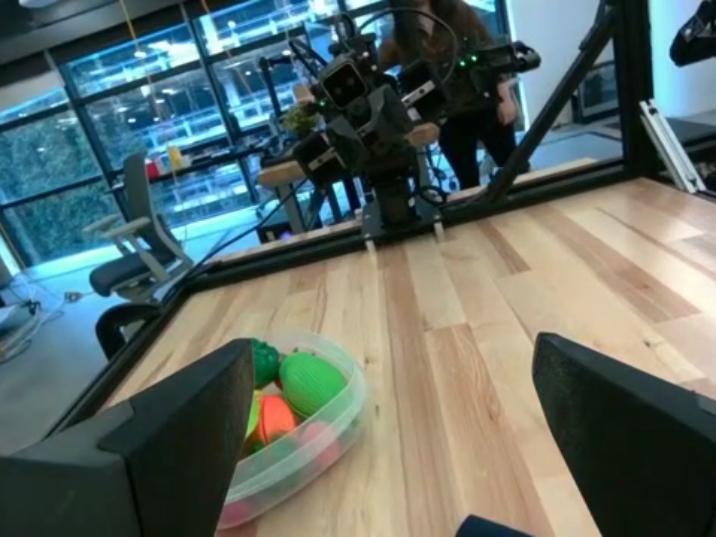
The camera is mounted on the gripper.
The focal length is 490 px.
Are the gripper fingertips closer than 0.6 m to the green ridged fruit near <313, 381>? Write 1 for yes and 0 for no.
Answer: 1
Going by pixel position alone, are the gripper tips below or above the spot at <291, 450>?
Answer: above
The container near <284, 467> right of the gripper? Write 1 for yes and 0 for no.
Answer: 0
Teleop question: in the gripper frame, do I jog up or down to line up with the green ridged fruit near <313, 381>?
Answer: down
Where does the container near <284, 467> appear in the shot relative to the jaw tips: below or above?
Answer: below
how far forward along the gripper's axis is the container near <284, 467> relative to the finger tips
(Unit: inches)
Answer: 5.6
